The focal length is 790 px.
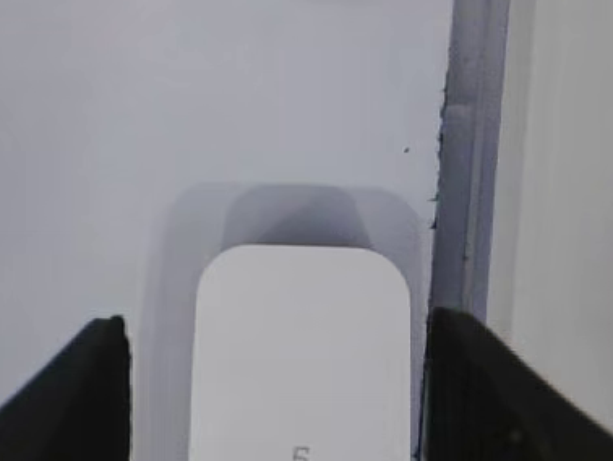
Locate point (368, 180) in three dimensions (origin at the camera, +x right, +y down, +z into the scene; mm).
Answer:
(20, -16, 253)

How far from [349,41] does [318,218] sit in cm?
5.8

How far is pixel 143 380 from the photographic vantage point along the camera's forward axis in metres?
0.252

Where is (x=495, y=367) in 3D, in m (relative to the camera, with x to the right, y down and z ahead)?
(0.023, 0.017, 0.100)

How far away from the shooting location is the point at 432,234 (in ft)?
0.829

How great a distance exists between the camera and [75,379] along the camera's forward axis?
0.096 metres

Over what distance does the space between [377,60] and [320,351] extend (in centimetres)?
9.4

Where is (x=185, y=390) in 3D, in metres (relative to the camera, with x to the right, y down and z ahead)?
(-0.038, 0.050, 0.252)

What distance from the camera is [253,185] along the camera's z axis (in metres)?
0.253

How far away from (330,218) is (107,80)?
0.084 metres

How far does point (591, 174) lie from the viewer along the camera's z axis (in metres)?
0.260

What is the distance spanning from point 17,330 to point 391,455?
12.3 centimetres

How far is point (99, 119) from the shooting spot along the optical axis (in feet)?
0.832

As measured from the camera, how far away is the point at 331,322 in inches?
9.00

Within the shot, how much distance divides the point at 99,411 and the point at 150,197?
15.8cm

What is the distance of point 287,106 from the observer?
0.832ft

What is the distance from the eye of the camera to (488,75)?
0.255 metres

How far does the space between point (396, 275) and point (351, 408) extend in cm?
4.0
